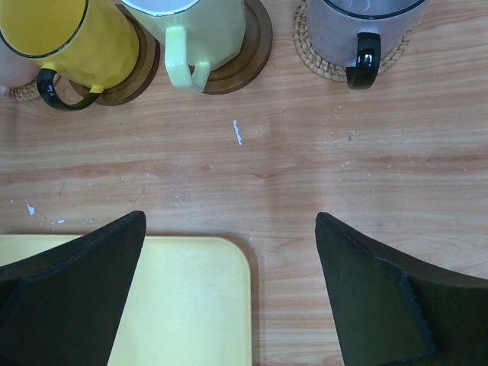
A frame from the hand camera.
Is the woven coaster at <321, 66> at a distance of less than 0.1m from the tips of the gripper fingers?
No.

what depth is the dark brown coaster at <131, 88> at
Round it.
0.31m.

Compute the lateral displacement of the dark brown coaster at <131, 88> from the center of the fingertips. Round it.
Left: 0.11m.

